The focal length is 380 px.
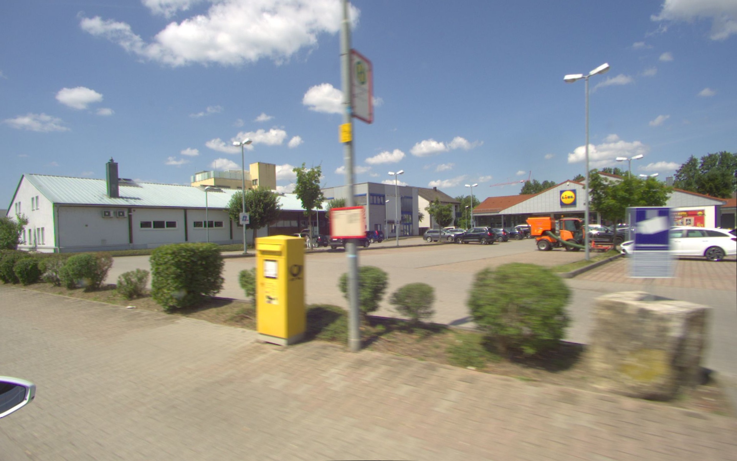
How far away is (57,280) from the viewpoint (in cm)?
1048

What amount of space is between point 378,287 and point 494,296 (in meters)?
1.76

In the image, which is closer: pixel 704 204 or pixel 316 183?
pixel 316 183

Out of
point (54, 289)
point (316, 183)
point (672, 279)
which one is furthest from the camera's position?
point (316, 183)

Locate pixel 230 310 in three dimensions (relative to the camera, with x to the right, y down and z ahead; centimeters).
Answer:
(-252, 127, 687)

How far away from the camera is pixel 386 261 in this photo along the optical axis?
18466 millimetres

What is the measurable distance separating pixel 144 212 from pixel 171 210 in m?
2.49

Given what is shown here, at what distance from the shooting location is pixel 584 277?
11559 millimetres

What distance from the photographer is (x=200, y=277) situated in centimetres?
689

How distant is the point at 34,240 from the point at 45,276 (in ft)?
110

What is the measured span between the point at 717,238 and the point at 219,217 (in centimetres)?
4010

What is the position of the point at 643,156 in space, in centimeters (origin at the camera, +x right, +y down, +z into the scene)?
(1880, -531, 2582)

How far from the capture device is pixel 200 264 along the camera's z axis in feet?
22.6

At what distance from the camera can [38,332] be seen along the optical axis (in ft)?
20.0

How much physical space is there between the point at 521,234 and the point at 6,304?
4382 centimetres

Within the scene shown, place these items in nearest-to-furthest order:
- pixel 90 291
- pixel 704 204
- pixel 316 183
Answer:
pixel 90 291
pixel 316 183
pixel 704 204

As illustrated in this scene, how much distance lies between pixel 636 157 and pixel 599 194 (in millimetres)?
9381

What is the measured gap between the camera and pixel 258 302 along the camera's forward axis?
5.49 m

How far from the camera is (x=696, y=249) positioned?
17005 millimetres

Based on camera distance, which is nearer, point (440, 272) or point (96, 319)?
point (96, 319)

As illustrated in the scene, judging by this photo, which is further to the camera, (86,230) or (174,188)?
(174,188)

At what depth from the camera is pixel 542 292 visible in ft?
11.6

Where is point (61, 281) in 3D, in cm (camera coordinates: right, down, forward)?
(-859, 118, 1052)
